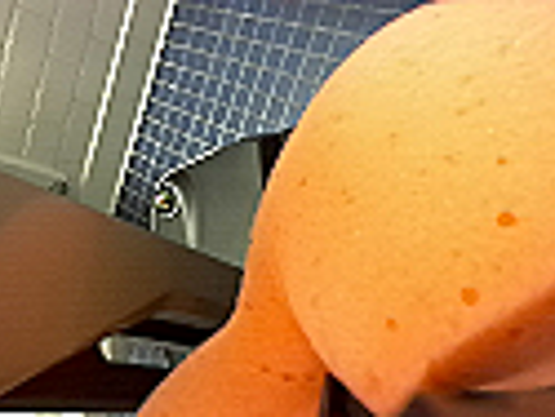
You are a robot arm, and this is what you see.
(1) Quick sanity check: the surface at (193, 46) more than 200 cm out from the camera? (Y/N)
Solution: N
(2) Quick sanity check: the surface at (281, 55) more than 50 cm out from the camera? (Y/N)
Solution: Y
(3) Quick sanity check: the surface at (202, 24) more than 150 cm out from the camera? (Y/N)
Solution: N
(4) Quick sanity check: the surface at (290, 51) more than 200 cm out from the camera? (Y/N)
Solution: N
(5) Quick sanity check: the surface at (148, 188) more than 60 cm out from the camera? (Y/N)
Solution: Y
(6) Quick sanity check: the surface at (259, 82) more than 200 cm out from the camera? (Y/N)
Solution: N
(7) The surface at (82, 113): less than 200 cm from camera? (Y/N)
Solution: Y
